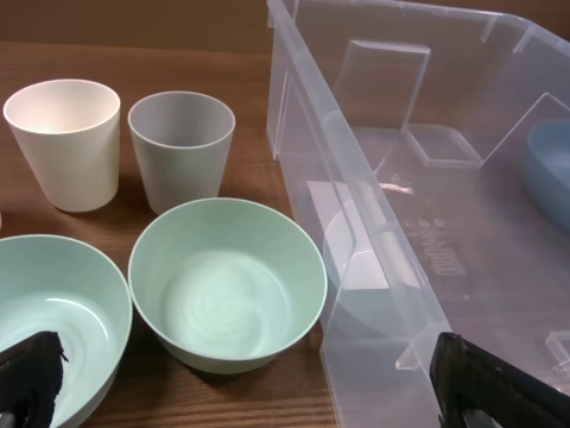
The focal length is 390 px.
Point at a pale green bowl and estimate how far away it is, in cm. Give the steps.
Location: (228, 279)
Edges: (172, 209), (282, 349)
Size in pixels = sqrt((282 - 172)^2 + (349 - 209)^2) = 178 px
Physical size ≈ 11.6 cm
Depth = focal length * physical size / size in pixels = 390 * 11.6 / 178 = 25.4 cm
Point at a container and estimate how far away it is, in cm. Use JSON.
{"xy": [418, 88], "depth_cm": 43.1}
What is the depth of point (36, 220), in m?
0.300
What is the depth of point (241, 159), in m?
0.389
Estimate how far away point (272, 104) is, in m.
0.400
